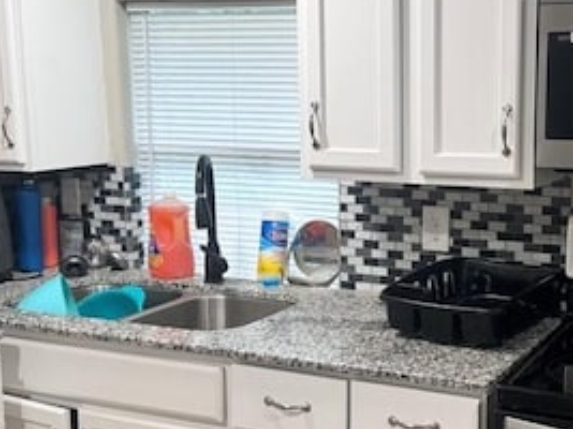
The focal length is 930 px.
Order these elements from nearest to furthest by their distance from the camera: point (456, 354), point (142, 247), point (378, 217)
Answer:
point (456, 354) → point (378, 217) → point (142, 247)

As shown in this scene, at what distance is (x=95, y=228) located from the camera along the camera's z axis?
128 inches

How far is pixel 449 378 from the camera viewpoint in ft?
6.19

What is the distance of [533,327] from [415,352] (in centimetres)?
36

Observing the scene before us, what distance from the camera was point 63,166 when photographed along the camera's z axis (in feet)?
9.87

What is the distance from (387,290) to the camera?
2221mm

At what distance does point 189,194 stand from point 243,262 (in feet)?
0.98

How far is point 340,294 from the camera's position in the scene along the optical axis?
2689 mm

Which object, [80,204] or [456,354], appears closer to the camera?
[456,354]

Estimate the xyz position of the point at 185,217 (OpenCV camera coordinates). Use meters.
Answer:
(-0.31, 0.01, 2.96)

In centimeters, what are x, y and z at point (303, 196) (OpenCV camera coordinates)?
(6, -6, 292)

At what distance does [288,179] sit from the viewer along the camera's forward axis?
295 centimetres

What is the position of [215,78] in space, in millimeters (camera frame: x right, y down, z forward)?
(-221, -438, 3035)

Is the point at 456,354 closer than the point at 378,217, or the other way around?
the point at 456,354

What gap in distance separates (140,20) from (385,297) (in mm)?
1422

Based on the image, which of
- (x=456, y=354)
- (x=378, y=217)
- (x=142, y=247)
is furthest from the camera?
(x=142, y=247)

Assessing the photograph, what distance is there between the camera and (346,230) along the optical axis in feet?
8.95

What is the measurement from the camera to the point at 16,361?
254 centimetres

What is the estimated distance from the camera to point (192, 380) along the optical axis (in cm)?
224

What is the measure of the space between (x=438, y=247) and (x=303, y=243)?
0.46m

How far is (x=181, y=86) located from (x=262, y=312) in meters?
0.83

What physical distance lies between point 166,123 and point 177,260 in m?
0.49
